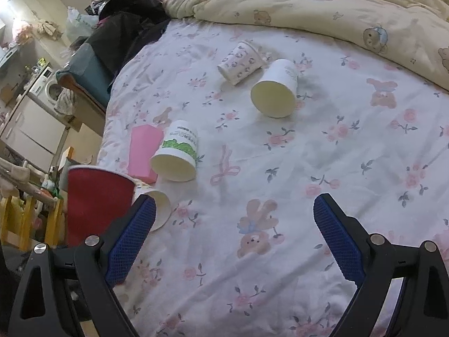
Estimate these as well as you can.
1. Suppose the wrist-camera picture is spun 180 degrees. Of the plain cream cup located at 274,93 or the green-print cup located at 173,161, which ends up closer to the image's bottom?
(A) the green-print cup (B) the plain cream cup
B
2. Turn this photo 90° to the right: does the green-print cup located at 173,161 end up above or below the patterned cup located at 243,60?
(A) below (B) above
B
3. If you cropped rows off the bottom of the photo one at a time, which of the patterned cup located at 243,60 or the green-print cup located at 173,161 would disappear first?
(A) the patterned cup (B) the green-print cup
B
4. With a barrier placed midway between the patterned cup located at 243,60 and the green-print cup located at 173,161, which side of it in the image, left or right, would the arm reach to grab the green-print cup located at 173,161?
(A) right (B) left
B
